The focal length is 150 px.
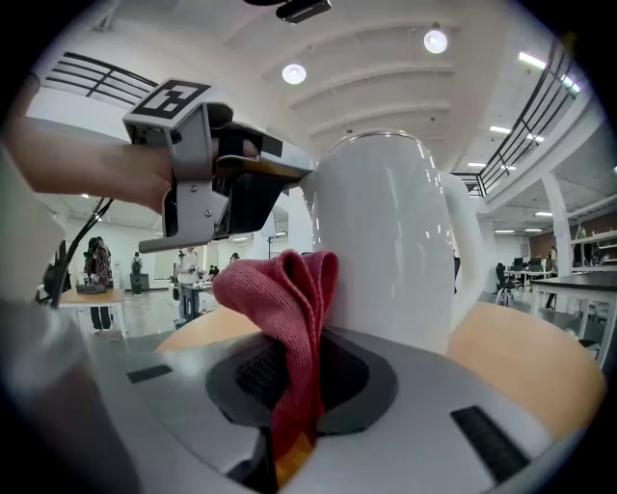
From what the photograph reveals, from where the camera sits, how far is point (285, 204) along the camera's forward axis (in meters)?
3.67

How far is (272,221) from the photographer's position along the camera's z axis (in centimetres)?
237.8

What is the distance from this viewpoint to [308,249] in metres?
3.41
